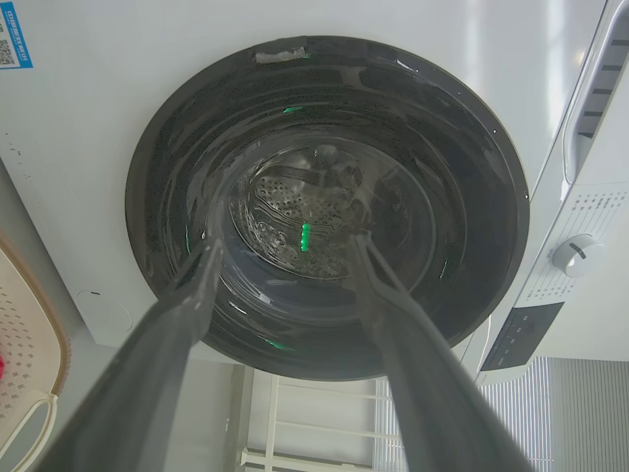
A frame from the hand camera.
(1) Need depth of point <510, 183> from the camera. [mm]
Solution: I'd estimate 359 mm.
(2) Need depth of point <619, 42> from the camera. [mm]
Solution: I'd estimate 310 mm.
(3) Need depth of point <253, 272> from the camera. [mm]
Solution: I'd estimate 519 mm.
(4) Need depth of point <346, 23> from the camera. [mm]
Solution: I'd estimate 305 mm.
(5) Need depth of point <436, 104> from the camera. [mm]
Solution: I'd estimate 313 mm.
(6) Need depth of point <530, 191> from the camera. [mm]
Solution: I'd estimate 411 mm.
